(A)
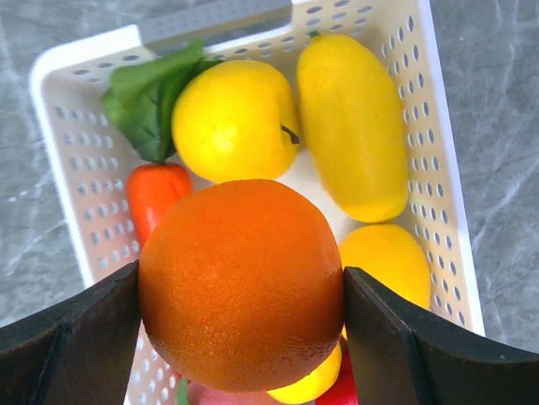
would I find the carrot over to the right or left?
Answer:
left
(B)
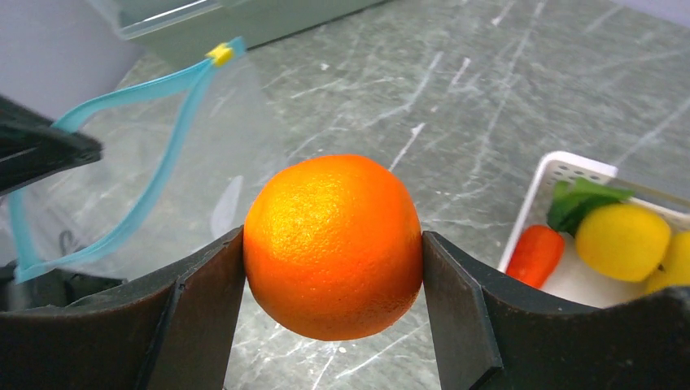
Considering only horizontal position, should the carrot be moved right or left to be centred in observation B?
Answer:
left
